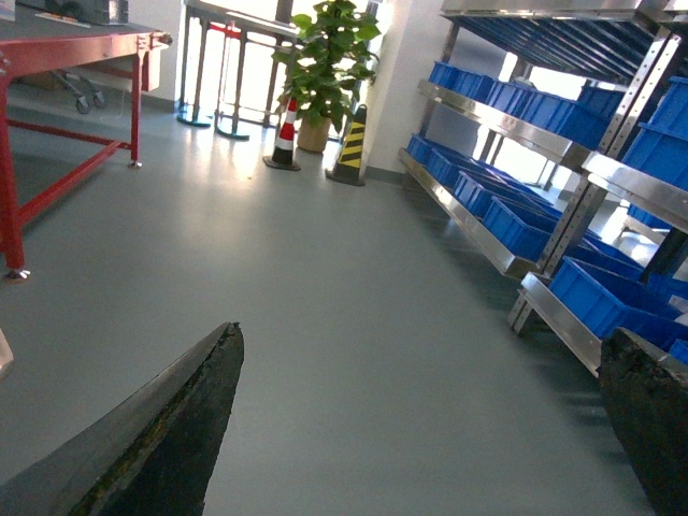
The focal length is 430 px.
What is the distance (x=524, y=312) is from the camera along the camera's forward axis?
6.936 feet

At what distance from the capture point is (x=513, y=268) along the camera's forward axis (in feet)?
6.728

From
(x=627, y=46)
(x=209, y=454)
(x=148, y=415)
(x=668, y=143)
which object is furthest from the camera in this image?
(x=627, y=46)

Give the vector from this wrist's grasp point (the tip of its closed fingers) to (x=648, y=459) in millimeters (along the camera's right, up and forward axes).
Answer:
(46, -14, -20)

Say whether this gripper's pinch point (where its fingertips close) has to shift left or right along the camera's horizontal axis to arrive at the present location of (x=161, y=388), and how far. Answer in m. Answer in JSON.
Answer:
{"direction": "left", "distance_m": 0.042}

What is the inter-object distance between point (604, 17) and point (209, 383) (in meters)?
2.112

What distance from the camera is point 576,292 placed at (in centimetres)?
166.7

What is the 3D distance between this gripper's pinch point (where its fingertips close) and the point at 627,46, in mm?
2463

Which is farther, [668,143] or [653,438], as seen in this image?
[668,143]

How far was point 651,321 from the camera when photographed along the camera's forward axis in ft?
5.094

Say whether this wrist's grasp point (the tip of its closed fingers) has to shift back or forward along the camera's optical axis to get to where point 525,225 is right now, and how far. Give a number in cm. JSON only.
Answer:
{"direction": "forward", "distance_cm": 193.4}

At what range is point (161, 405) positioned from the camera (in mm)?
70

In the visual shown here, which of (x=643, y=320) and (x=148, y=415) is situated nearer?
(x=148, y=415)

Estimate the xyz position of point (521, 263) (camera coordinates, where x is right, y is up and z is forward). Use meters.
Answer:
(0.794, 0.012, 2.049)

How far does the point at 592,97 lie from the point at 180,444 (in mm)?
2842

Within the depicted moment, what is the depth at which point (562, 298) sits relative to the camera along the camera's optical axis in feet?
5.649

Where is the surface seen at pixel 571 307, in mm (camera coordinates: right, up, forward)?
(840, -162, 1670)

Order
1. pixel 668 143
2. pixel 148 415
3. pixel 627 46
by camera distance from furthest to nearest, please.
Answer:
pixel 627 46
pixel 668 143
pixel 148 415

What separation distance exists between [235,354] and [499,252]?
7.087 ft

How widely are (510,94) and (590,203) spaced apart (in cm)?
81.8

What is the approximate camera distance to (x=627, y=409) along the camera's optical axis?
3.31 inches

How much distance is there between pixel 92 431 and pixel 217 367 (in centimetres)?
2.4

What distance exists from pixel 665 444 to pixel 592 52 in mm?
2856

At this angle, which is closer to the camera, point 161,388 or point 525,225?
point 161,388

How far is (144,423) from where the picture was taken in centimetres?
6.7

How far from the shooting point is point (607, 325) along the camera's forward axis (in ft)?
4.917

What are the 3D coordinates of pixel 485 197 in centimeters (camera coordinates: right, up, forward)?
(72.9, 38.7, 241.1)
